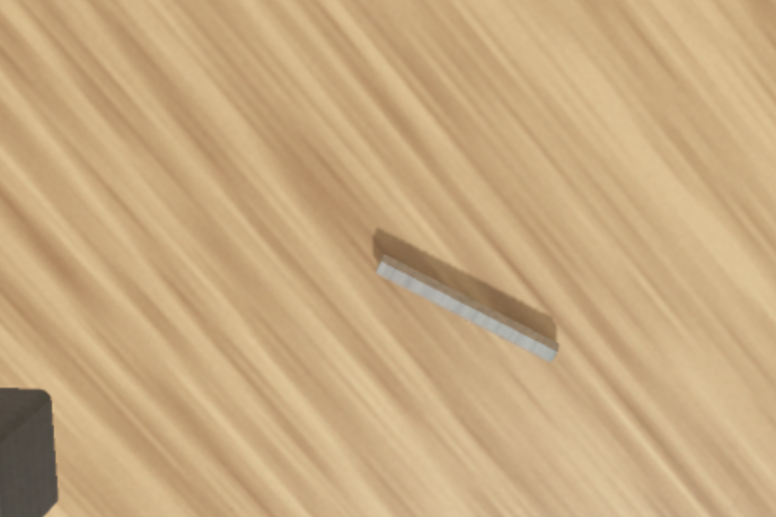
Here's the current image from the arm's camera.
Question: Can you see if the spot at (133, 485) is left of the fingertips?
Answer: Yes

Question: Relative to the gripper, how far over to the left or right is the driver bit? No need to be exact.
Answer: Right by 3 millimetres

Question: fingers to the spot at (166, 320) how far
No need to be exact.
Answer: About 98 millimetres

